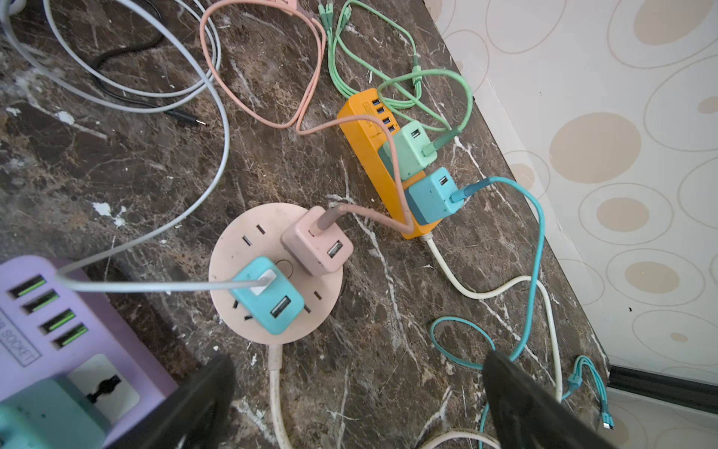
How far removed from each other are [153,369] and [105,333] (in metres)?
0.04

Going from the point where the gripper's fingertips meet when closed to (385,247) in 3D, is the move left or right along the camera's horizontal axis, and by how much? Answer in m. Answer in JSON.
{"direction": "right", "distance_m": 0.031}

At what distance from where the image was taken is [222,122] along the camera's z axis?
221mm

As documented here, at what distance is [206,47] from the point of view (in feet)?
0.69

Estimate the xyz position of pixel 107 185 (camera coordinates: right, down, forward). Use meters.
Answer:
(-0.175, -0.024, 0.175)

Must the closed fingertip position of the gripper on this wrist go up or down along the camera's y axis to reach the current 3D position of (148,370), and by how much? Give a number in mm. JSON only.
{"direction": "down", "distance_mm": 33}

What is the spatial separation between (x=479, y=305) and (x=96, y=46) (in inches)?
17.61

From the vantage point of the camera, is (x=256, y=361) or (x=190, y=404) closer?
(x=190, y=404)

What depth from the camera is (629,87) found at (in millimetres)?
334

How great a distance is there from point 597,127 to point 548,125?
6.1 cm

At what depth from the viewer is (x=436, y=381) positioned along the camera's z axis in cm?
27.7

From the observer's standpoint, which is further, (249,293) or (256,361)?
(256,361)

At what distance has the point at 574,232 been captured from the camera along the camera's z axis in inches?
18.04

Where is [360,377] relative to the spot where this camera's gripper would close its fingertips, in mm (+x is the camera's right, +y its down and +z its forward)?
(3, 87, 141)

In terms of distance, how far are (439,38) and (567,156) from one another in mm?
280

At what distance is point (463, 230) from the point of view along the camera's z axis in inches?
13.71

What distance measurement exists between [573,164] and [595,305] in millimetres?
275

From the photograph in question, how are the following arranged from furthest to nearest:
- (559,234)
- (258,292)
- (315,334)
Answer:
(559,234), (315,334), (258,292)

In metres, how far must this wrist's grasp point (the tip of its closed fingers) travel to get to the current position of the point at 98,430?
0.14

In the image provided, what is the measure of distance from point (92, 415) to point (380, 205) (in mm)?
250

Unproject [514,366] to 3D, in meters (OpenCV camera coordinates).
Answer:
(0.050, 0.043, 0.080)

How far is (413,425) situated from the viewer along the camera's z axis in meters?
0.25

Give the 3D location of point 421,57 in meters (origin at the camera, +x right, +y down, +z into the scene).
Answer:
(0.095, -0.233, 0.381)

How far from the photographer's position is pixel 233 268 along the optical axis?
0.18 m

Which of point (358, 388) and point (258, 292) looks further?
point (358, 388)

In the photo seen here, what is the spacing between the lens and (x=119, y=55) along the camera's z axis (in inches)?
7.61

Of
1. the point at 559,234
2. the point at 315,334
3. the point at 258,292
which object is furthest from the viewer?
the point at 559,234
